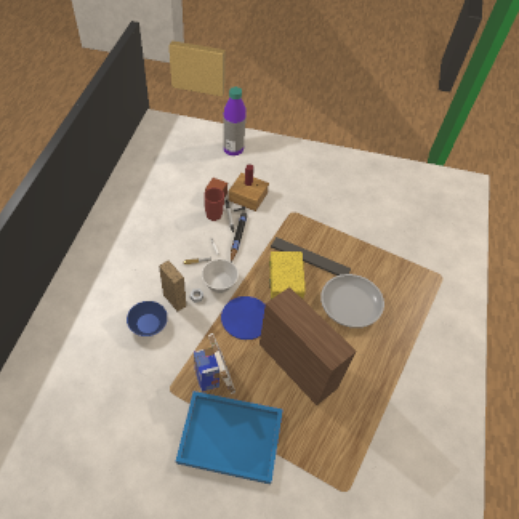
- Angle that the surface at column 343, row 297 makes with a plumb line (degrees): 90
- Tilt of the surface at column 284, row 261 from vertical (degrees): 90
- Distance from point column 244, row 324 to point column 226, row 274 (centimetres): 13
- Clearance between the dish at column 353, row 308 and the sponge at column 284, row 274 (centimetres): 3
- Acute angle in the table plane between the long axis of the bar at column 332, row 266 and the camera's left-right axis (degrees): 27
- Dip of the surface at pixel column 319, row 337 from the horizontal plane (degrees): 0
